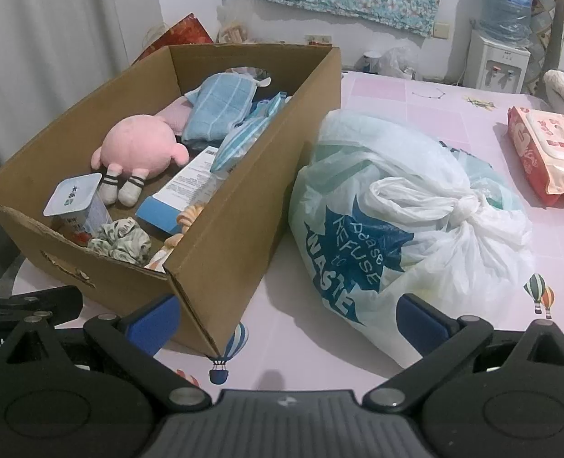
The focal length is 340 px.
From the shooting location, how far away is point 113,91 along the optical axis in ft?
1.34

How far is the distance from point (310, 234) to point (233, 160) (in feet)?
0.30

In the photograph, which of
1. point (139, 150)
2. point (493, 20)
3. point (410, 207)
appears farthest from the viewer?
point (493, 20)

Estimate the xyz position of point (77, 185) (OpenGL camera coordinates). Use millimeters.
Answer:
(-229, 47, -330)

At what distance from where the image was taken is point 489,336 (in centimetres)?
7.5

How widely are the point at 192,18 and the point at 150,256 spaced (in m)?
1.46

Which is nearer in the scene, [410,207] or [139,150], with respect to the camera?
[410,207]

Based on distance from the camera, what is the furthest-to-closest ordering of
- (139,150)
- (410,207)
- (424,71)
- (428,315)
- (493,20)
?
(424,71) → (493,20) → (139,150) → (410,207) → (428,315)

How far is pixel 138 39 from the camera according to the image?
4.549 feet

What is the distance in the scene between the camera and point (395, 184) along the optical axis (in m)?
0.23

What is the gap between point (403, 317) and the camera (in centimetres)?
11.8

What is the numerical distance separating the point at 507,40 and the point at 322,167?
5.219 feet

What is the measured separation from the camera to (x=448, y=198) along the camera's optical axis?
0.737ft

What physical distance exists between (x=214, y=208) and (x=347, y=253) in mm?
94

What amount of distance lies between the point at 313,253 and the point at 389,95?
450 millimetres

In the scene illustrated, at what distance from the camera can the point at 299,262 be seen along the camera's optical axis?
0.34m

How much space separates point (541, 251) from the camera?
12.13 inches

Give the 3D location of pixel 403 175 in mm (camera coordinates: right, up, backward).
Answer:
(86, 37, -229)

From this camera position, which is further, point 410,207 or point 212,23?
point 212,23

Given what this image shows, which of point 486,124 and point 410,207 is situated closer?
point 410,207

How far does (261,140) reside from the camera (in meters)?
0.26

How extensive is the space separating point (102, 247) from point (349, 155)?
0.25m

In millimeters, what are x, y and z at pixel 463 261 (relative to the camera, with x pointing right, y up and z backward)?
(121, -22, -204)
